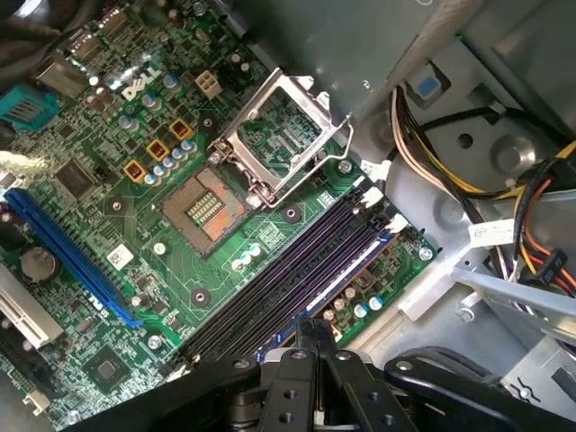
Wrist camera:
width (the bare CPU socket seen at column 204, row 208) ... 3.9 centimetres
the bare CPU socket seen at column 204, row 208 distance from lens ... 21.5 centimetres
